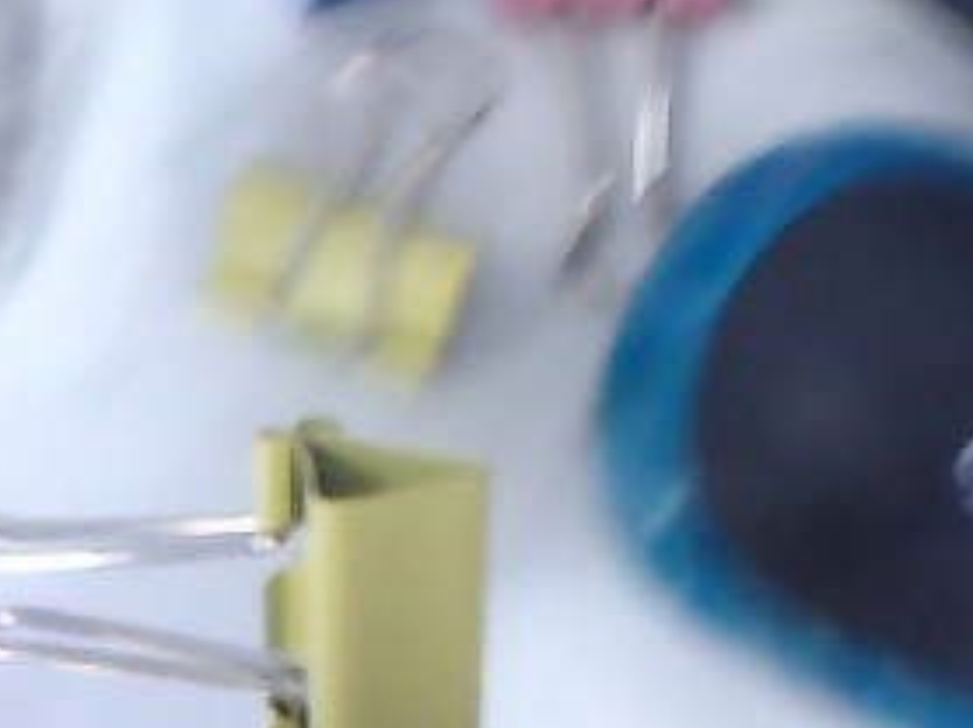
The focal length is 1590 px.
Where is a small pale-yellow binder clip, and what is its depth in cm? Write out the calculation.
Location: (327, 253)
Edges: (311, 337), (430, 34)
Apparent size = √((430 - 311)² + (337 - 34)²) = 326 px
Actual size ≈ 3.6 cm
Depth = focal length × actual size / apparent size = 1590 × 3.6 / 326 = 17.6 cm
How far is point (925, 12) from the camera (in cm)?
17.8
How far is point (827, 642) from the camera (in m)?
0.139
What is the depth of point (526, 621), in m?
0.165
